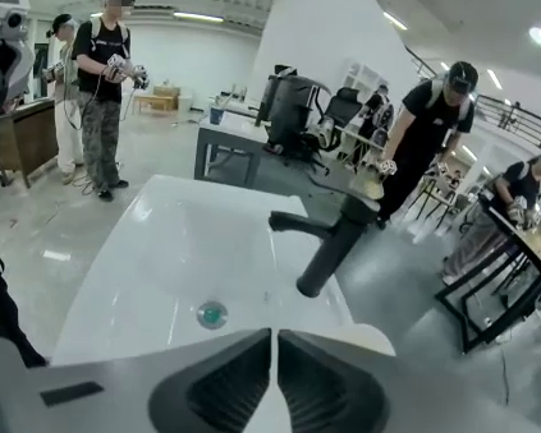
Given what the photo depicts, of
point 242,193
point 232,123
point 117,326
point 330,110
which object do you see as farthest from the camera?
point 330,110

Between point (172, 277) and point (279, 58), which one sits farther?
point (279, 58)

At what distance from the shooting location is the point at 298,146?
2.518 meters

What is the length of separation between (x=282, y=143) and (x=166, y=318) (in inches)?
100.24

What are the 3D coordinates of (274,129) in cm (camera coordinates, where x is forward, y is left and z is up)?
(246.0, -4.5, 115.4)

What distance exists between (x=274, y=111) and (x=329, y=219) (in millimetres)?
1698

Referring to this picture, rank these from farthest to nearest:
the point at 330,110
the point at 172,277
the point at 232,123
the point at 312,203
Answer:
1. the point at 330,110
2. the point at 312,203
3. the point at 232,123
4. the point at 172,277

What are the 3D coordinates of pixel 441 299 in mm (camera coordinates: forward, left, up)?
(1062, -1287, -601)

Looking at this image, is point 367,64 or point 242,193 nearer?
point 242,193

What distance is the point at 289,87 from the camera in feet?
7.411

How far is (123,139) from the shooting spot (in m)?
2.449

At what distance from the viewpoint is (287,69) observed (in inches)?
94.12

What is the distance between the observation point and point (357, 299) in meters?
0.998

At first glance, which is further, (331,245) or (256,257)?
(256,257)

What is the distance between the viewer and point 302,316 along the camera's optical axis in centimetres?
26.6

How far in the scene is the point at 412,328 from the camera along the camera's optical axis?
872mm

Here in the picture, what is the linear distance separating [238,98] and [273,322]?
3.560 m

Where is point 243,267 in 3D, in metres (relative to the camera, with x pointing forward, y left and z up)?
(0.326, 0.047, -0.089)

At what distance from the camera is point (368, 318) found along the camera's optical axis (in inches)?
35.33

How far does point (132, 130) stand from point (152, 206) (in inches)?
138.96

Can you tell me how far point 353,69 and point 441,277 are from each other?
3.785 meters

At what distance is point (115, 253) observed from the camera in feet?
0.849

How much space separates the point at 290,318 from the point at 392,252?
1.637m
